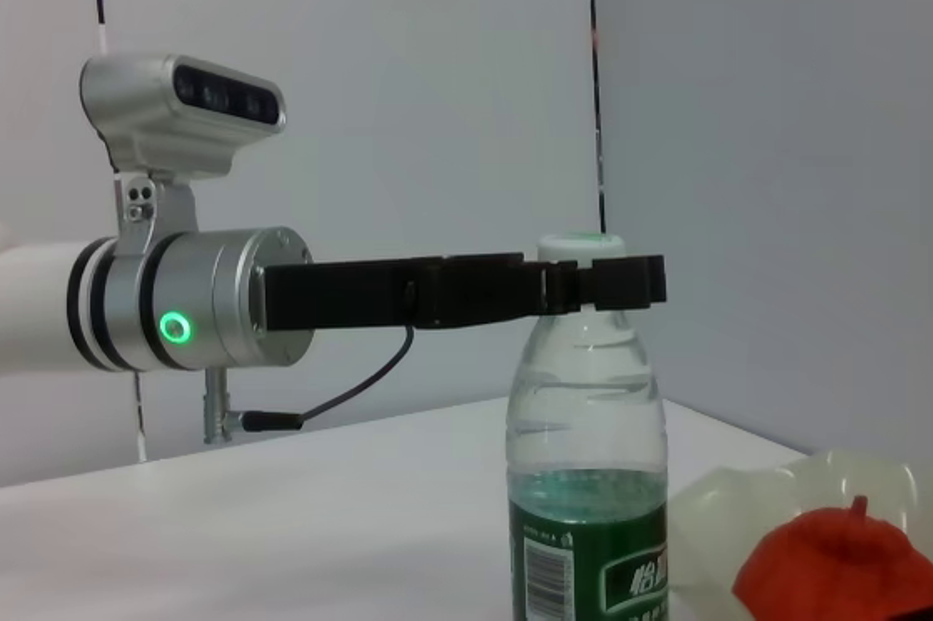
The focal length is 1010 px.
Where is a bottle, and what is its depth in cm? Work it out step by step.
Pixel: (585, 429)
Opposite edges: (508, 463), (665, 463)
Size in the image = 665 - 508 = 157 px
Actual size ≈ 5.9 cm
Distance = focal length * actual size / size in the image = 1010 * 5.9 / 157 = 38.0 cm
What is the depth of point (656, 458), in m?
0.380
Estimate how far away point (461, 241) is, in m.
0.867
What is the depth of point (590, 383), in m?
0.377
